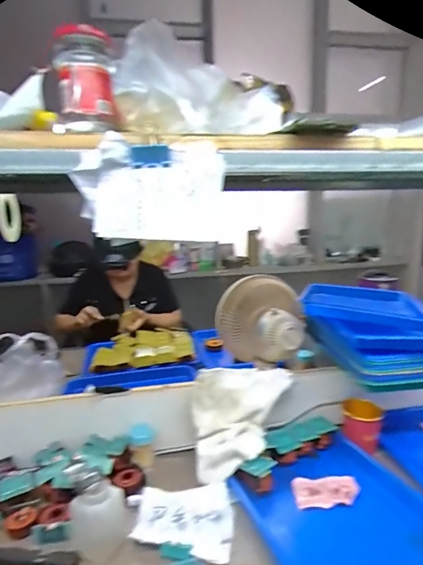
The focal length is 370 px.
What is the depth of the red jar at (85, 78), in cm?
42.3
